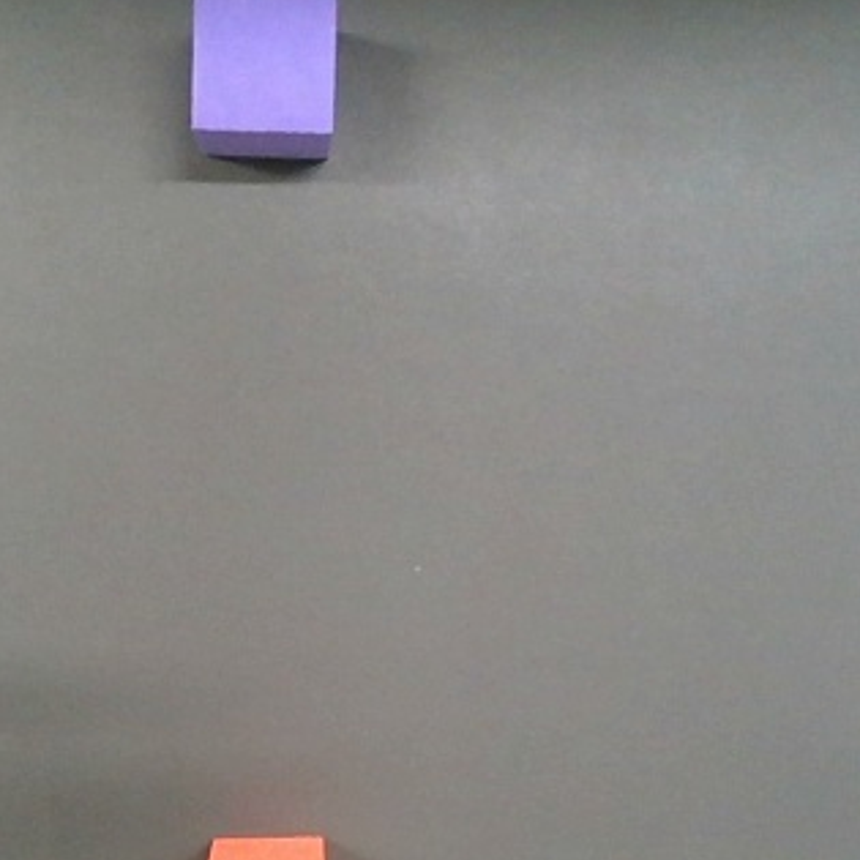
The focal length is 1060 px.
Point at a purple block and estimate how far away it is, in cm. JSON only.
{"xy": [260, 36], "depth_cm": 44.6}
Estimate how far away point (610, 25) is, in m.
0.505
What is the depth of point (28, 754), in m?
0.567
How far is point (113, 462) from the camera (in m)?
0.540
